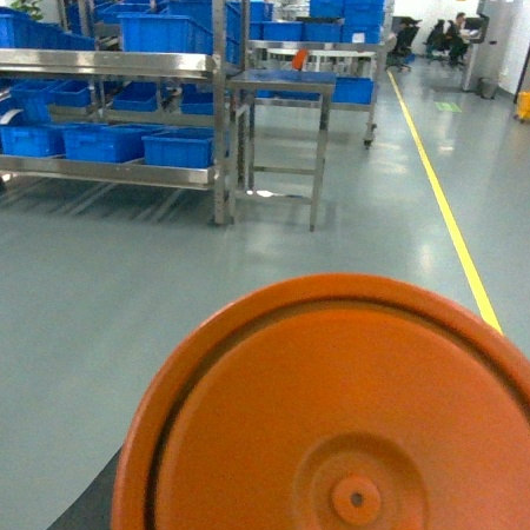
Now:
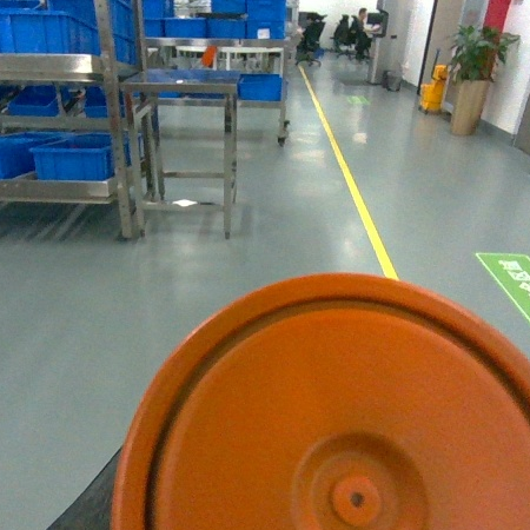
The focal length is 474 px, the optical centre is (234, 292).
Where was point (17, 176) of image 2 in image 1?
[128, 160]
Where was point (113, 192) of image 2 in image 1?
[211, 180]
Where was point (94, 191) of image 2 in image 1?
[195, 178]
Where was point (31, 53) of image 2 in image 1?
[153, 52]
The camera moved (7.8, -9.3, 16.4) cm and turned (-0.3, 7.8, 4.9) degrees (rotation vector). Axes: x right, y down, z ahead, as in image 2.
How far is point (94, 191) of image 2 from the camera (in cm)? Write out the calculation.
Same point in image 1: (195, 178)
Lens distortion: small
Without the rotation = (195, 178) rotated by (0.3, -7.8, -4.9) degrees = (119, 179)
Disparity in x = 119 - 94 = 25 px
Pixels from centre = 119 - 234 = -115 px
Depth = (focal length * move right - pixels from centre * move ahead) / disparity = (474 * 7.8 - (-115) * 16.4) / 25 = (3697.2 - (-1886)) / 25 = 5583.2 / 25 = 223.3 cm
